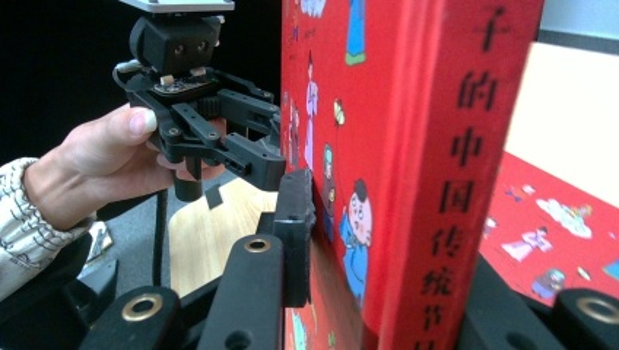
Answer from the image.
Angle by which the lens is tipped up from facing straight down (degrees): 52
